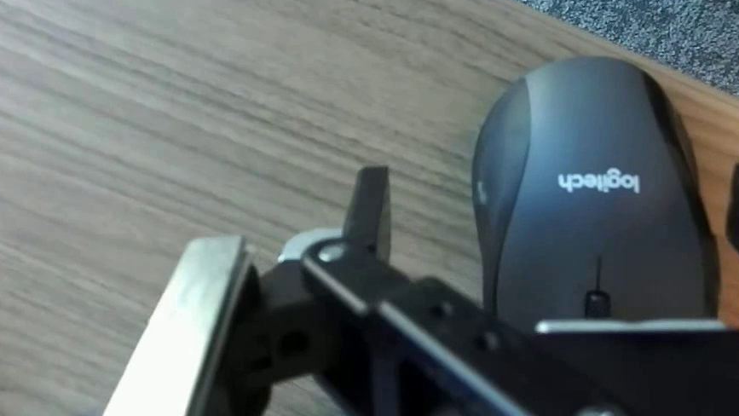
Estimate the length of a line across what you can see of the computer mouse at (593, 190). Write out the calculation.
Actual size ≈ 6.4 cm
Opposite edges: (473, 201), (698, 182)
Size in pixels = sqrt((698 - 473)^2 + (201 - 182)^2) = 226 px
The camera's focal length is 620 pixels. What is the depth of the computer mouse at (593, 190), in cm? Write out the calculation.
Depth = focal length * actual size / size in pixels = 620 * 6.4 / 226 = 17.6 cm
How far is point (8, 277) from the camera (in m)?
0.216
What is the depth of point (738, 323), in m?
0.205
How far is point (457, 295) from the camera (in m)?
0.095
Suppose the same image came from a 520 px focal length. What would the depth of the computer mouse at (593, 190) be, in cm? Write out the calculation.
Depth = focal length * actual size / size in pixels = 520 * 6.4 / 226 = 14.7 cm
